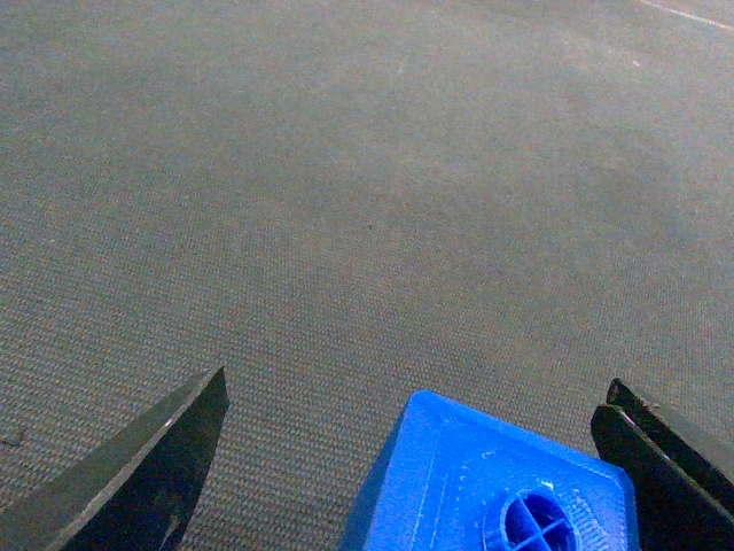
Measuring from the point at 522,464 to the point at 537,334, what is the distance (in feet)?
0.445

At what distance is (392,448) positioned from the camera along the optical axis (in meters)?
0.079

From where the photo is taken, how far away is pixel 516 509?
7.0 cm

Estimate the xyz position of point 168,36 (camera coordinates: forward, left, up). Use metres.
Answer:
(0.367, 0.165, 0.200)

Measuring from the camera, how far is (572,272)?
0.244 meters

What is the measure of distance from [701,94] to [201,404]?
73.1 centimetres

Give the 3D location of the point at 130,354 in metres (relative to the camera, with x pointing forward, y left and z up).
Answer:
(0.158, 0.084, -0.024)

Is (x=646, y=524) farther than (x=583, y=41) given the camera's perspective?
No

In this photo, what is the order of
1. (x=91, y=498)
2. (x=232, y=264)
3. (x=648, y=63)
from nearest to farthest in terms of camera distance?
(x=91, y=498), (x=232, y=264), (x=648, y=63)

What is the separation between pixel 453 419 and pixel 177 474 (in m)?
0.050

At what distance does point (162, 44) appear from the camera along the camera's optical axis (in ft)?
1.157

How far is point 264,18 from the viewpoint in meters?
0.447

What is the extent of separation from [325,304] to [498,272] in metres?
0.092

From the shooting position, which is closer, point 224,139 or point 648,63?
point 224,139

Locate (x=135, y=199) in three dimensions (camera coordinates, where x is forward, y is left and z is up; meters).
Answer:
(0.217, 0.112, 0.041)

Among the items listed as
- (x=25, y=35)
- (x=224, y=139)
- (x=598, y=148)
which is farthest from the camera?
(x=598, y=148)

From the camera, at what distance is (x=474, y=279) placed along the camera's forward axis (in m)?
0.223

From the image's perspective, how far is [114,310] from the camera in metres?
0.169

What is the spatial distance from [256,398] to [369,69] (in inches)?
13.40

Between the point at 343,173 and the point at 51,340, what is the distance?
168mm

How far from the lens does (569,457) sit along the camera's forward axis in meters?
0.080

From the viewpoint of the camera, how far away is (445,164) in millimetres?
302

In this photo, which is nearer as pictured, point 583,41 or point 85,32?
point 85,32
